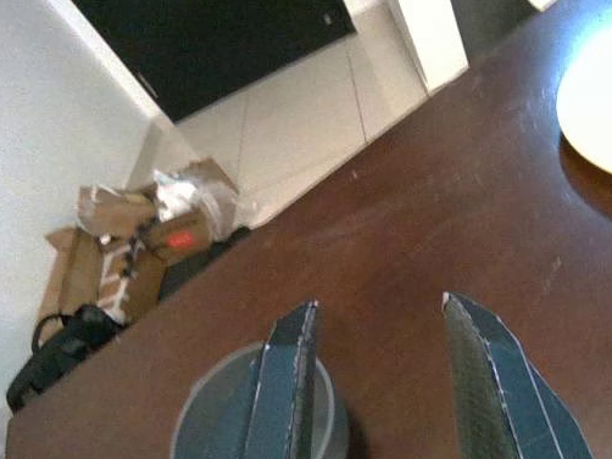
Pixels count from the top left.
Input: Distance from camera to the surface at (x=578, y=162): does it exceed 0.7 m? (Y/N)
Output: N
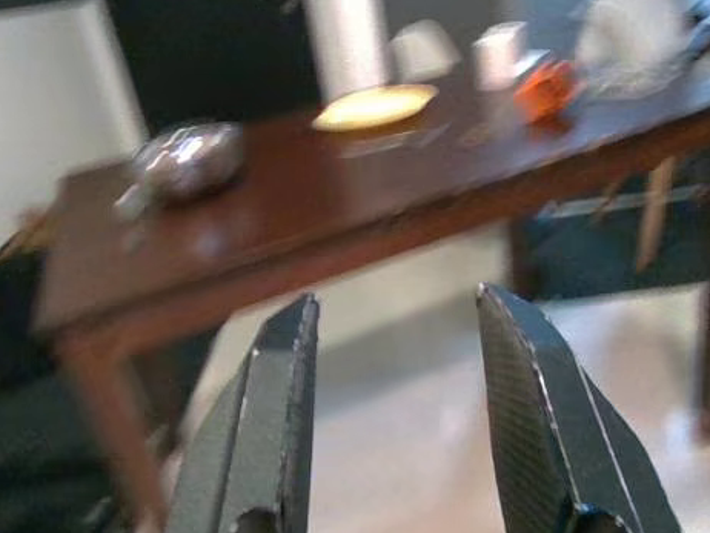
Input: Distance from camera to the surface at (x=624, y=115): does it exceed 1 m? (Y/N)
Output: N
